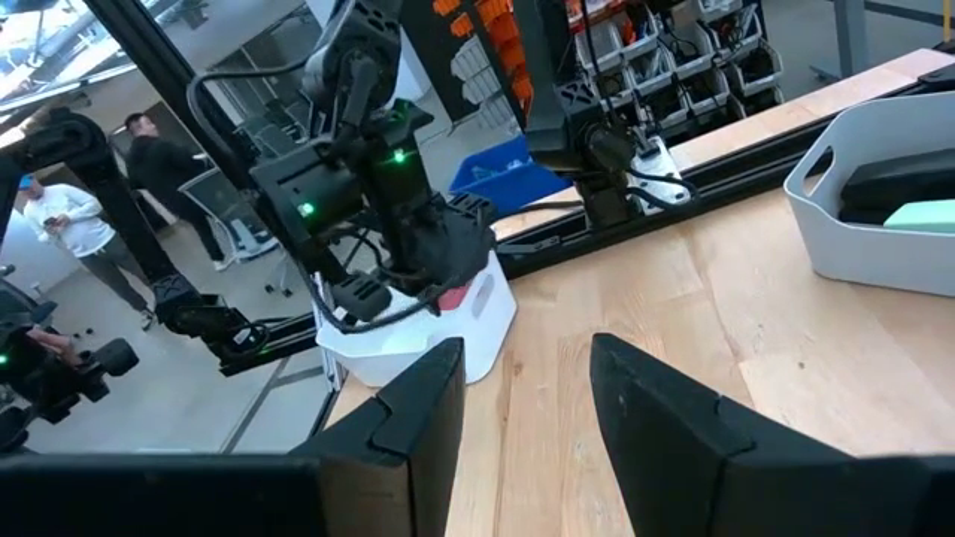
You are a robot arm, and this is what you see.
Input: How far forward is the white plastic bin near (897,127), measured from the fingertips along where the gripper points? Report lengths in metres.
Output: Close to 0.295 m.
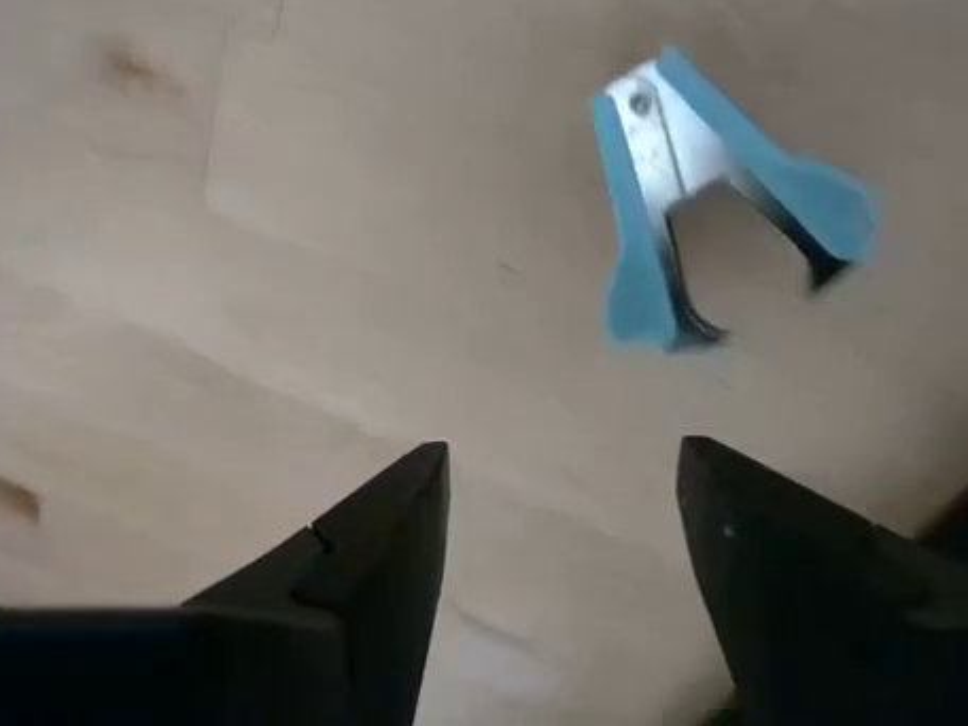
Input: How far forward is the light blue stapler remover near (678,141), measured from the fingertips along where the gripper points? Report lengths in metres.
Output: Close to 0.034 m.
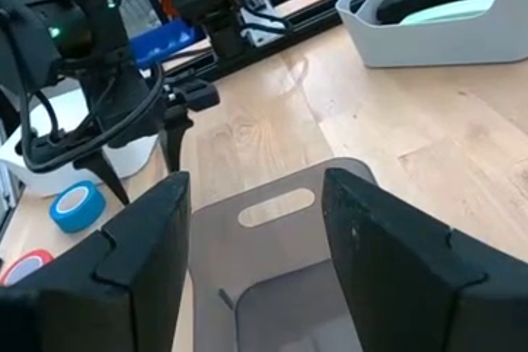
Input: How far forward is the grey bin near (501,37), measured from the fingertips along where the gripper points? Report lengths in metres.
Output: Close to 0.336 m.
